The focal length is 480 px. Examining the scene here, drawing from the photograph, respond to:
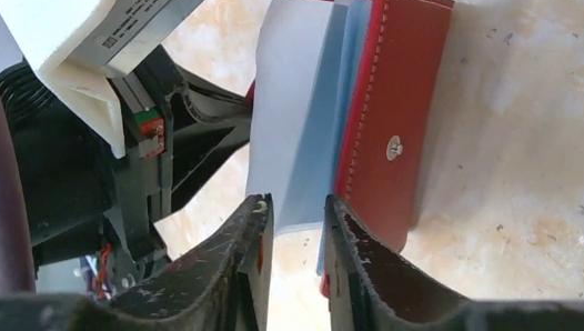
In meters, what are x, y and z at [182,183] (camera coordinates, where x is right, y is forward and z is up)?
(-0.053, 0.237, -0.009)

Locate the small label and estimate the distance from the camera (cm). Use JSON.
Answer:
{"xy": [128, 13], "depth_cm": 11.4}

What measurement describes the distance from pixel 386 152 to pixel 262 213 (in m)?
0.07

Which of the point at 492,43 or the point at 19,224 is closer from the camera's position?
the point at 19,224

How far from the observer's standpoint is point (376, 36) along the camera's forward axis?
147 millimetres

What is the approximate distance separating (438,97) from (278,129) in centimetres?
7.6

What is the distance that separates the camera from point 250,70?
0.29m

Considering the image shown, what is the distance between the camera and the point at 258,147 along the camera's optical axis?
0.588ft

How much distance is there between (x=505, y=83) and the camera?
17.8cm

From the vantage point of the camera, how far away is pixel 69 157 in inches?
6.56

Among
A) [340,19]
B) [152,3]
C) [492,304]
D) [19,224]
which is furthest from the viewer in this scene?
[340,19]

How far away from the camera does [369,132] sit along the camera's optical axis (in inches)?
6.33

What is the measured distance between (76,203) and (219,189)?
0.16 meters

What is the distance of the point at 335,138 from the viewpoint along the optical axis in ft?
0.53

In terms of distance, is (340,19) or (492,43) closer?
(340,19)

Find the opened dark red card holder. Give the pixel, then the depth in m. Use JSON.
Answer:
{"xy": [392, 102], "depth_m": 0.167}

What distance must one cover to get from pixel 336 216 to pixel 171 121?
6.7cm

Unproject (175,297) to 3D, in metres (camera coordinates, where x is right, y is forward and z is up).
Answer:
(-0.018, 0.074, -0.020)

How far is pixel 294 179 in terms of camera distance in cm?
16.2
